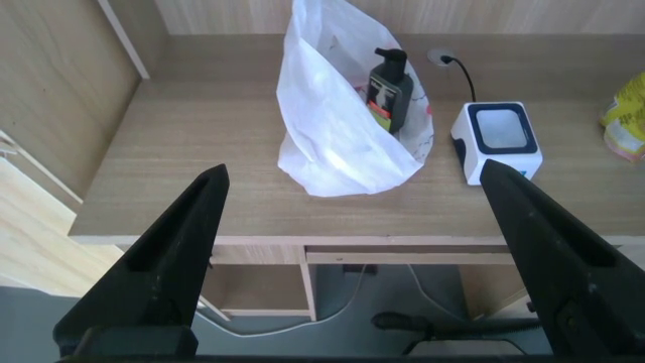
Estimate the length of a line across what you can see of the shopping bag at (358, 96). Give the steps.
Real size ≈ 22.1 cm
Endpoints: (277, 99), (425, 95)
Apparent size = √((425 - 277)² + (99 - 95)²) = 148 px
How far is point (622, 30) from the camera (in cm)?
66.1
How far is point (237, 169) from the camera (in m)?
0.49
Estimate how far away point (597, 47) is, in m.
0.65
